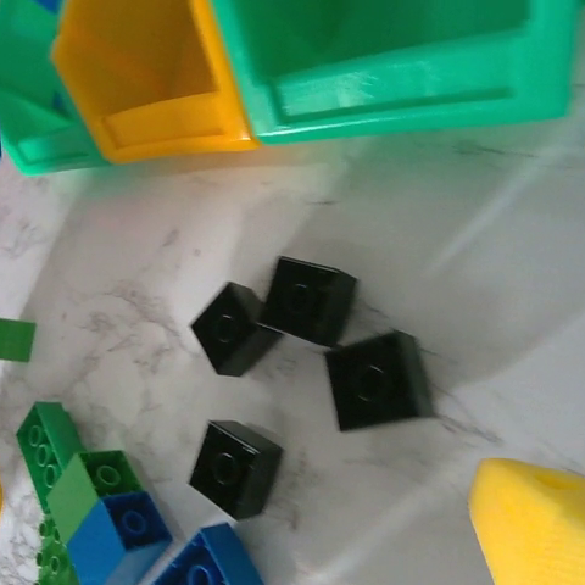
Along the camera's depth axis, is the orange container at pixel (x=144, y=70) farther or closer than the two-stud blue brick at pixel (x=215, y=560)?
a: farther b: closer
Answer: a: farther
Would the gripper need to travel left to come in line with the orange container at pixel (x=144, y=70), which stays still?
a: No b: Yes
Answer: b: Yes
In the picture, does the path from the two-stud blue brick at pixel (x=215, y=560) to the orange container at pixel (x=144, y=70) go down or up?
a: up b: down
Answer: a: up
